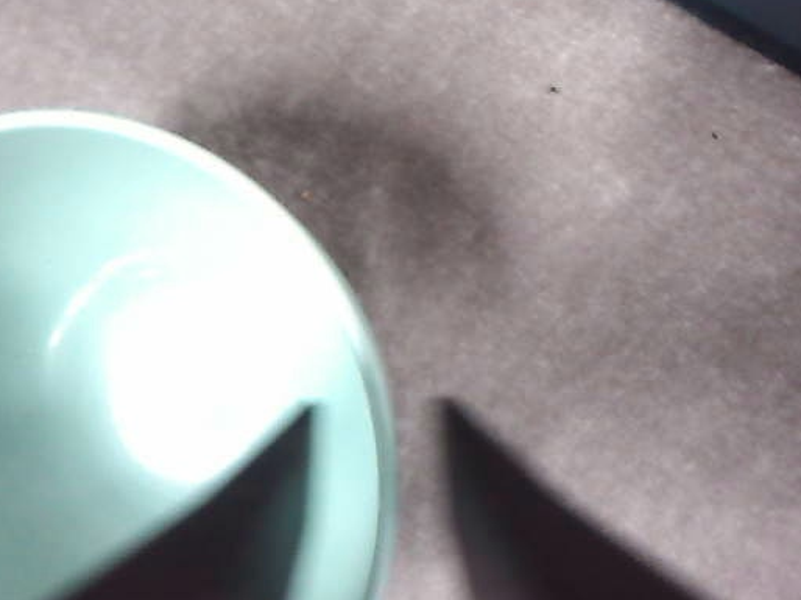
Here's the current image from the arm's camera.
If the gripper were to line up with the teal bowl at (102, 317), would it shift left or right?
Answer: Left
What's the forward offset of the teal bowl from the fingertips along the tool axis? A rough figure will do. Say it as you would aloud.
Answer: Five centimetres
